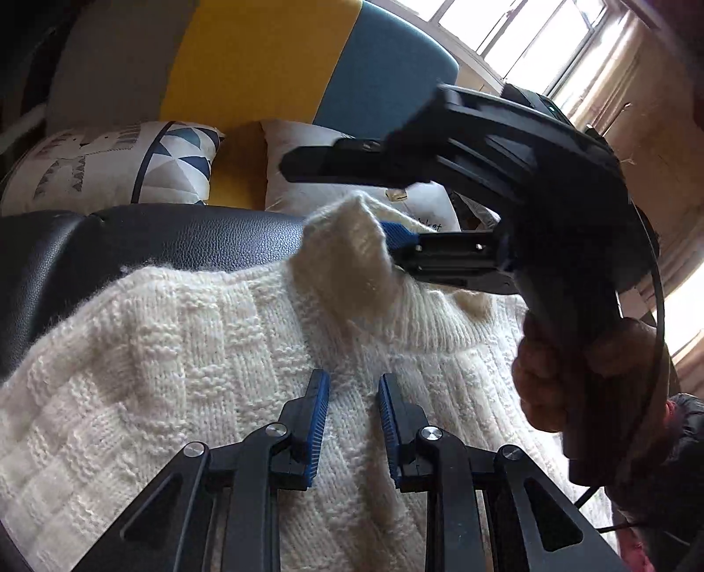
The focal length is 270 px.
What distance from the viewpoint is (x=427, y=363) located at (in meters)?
0.153

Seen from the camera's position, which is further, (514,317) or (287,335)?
(514,317)

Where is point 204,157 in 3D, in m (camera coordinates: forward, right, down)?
(0.392, -0.272, -0.279)

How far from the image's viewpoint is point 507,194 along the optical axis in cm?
8.4

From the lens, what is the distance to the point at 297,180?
0.343ft

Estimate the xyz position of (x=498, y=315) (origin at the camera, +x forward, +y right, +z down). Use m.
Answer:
(0.223, 0.135, 0.007)

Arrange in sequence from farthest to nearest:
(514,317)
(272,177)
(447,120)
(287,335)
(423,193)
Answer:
(423,193), (272,177), (514,317), (287,335), (447,120)

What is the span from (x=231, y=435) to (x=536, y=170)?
0.489 ft

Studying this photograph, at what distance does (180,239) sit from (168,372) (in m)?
0.099

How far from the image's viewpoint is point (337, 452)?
0.333 feet

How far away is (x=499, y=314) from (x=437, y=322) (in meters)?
0.098

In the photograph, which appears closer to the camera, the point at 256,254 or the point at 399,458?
the point at 399,458

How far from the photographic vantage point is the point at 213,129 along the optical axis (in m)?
0.446

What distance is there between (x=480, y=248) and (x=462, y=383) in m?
0.083

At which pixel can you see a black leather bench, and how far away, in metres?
(145, 237), 0.134 metres

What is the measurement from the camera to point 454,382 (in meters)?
0.154

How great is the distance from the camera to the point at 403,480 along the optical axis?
2.66 inches

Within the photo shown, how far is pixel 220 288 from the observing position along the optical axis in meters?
0.116
